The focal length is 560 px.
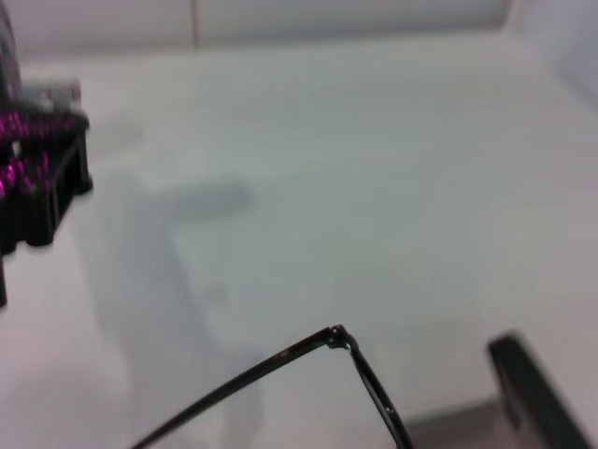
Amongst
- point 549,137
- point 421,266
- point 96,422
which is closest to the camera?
point 96,422

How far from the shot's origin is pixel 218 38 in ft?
2.41

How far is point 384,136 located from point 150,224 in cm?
26.4

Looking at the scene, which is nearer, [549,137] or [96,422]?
[96,422]

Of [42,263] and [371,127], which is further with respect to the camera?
[371,127]

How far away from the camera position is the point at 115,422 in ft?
1.15

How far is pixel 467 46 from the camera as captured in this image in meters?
0.77

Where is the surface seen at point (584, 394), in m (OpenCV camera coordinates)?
(0.190, 0.115, 0.390)

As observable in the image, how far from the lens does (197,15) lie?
71.2 centimetres

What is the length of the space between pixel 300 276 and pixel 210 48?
0.41 metres

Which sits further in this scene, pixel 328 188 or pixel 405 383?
pixel 328 188

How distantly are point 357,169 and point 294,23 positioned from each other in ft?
0.95

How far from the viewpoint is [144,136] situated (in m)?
0.58

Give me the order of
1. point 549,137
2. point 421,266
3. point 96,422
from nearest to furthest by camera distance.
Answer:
point 96,422
point 421,266
point 549,137

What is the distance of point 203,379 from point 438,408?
0.16m

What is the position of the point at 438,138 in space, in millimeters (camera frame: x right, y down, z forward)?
(142, -93, 605)

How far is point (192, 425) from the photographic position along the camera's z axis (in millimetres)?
355

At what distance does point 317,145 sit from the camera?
0.59 meters

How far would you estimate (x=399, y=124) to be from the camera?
0.62 meters

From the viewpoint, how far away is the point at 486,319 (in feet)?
1.42

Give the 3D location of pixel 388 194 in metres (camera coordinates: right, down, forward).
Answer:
(0.078, -0.030, 0.534)

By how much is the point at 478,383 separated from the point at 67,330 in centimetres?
28.5

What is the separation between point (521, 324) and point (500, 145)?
0.786 ft
